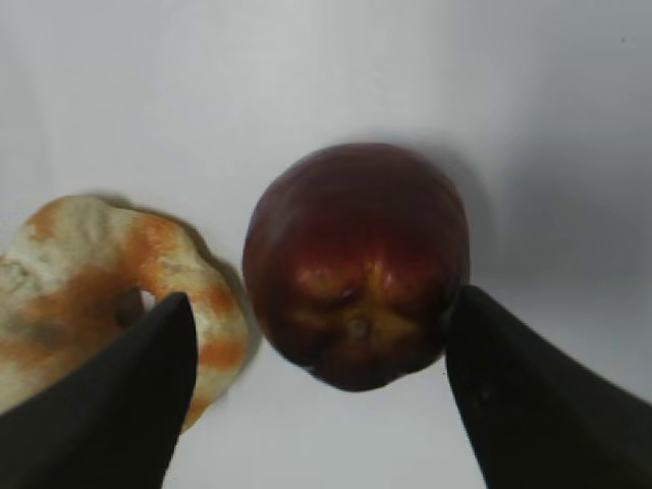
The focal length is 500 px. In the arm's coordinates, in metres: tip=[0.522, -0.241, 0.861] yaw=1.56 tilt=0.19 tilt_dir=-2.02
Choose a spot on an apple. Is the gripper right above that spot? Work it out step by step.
Apple: at (357, 264)
Spot straight below the gripper: (325, 324)
Offset right in the image ≈ 0.008 m
Offset up in the image ≈ 0.016 m
Image right, in the arm's axes = (cos(yaw), sin(yaw)) = (cos(1.56), sin(1.56)) = (0.011, 1.000)
Image up, in the arm's axes = (-sin(yaw), cos(yaw)) = (-1.000, 0.011)
Move = offset right × image right + offset up × image up = 0.008 × (0.011, 1.000) + 0.016 × (-1.000, 0.011) = (-0.016, 0.008) m
Target = tip + move = (0.522, -0.241) + (-0.016, 0.008) = (0.506, -0.233) m
Length of the move = √((-0.016)² + 0.008²) = 0.018 m
Lined up (within 0.02 m)? 0.018 < 0.02, so yes
